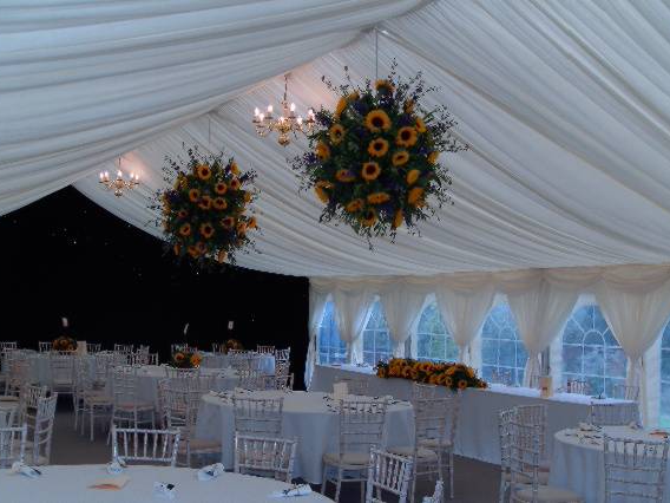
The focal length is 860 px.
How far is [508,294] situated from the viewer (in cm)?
1194

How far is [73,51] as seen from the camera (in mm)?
3388

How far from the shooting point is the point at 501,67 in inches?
220

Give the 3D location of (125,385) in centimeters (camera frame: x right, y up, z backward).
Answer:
(-257, -164, -1050)

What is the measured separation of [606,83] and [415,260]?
698 centimetres

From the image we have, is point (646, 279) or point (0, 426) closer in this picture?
point (0, 426)

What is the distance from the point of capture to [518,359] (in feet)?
40.1

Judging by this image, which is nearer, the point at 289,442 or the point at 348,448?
the point at 289,442

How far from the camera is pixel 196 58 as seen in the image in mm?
4270

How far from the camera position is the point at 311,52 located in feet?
20.9

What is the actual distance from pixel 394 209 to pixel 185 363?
18.3ft

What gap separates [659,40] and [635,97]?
0.70m

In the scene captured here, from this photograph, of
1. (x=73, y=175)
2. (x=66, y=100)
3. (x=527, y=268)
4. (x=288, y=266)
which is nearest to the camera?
(x=66, y=100)

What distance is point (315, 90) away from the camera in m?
8.18

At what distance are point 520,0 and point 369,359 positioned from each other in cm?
1104

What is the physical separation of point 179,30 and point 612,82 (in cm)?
273

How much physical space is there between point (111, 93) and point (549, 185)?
14.0ft

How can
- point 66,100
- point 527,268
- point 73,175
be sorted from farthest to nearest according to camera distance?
point 527,268 > point 73,175 > point 66,100

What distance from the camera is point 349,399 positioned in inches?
332

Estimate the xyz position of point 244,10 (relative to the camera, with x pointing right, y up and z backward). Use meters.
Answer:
(-0.41, 1.10, -3.90)

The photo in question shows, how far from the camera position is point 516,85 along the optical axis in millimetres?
5726

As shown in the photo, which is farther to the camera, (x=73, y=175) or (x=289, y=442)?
(x=73, y=175)

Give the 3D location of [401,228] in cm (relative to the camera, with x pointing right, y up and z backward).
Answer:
(80, 28, -1028)
